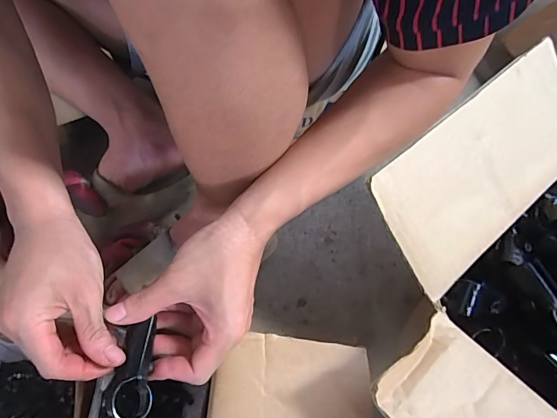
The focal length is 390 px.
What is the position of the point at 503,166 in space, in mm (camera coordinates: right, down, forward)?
(230, -43, 458)

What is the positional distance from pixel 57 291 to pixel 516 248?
0.472 m

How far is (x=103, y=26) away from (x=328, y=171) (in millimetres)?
391

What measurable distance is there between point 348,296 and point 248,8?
42.1 cm

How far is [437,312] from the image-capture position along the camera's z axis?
39.5cm

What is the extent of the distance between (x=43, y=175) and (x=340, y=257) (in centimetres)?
40.5

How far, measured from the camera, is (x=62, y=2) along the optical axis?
472 mm

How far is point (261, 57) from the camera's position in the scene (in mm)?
226

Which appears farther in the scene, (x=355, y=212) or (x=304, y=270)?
(x=355, y=212)

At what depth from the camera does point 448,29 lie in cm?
28.4

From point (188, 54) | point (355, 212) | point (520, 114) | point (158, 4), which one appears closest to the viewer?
point (158, 4)

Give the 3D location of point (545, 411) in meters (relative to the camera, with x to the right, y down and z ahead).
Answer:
(0.207, 0.161, 0.346)

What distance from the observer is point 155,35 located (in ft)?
0.649

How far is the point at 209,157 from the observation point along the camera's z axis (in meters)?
0.289

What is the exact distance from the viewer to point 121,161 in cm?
49.9

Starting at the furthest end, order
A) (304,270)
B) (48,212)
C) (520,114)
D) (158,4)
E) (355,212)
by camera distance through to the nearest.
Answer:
1. (355,212)
2. (304,270)
3. (520,114)
4. (48,212)
5. (158,4)

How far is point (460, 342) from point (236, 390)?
0.656ft

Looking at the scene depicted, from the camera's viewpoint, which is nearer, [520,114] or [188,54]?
[188,54]

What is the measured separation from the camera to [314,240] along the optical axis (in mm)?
589

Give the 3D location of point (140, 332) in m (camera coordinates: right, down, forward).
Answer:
(-0.108, 0.096, 0.292)

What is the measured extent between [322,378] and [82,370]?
202mm

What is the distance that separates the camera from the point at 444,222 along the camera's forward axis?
0.404 metres

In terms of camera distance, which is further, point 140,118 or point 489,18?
point 140,118
